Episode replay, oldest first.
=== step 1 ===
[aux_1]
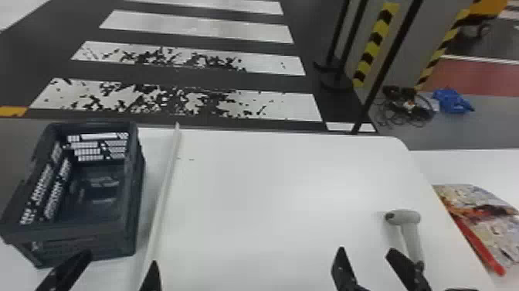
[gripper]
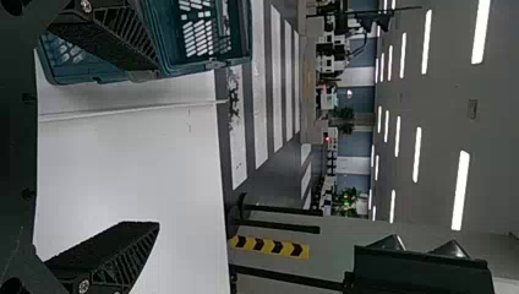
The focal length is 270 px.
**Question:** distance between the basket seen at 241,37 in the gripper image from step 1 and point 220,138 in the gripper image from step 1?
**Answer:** 6.4 ft

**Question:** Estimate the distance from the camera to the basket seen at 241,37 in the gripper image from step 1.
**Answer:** 1.7 ft

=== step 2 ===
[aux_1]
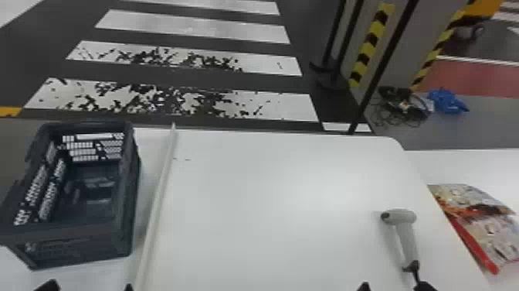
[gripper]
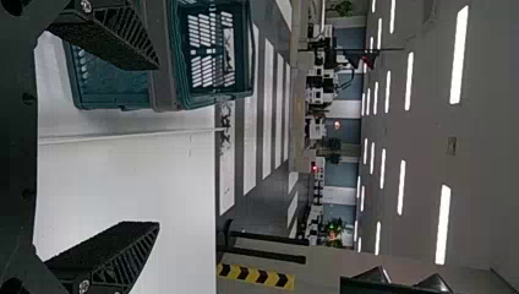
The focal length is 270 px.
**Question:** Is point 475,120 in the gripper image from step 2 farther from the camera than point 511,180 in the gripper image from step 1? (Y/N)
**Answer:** Y

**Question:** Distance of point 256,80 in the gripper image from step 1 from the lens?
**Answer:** 11.0 ft

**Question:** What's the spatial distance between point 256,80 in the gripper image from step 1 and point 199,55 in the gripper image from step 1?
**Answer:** 9.4 ft

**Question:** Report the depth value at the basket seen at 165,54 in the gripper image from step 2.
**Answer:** 1.0 ft

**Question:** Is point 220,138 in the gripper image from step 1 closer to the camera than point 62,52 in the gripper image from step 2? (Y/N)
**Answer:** N

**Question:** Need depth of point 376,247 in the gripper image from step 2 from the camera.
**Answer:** 26.7 ft

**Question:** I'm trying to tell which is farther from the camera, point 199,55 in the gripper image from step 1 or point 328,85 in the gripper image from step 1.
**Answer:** point 328,85 in the gripper image from step 1

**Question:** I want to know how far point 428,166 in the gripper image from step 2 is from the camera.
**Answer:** 14.6 ft

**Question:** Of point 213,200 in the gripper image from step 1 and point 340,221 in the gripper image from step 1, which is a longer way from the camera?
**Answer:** point 340,221 in the gripper image from step 1

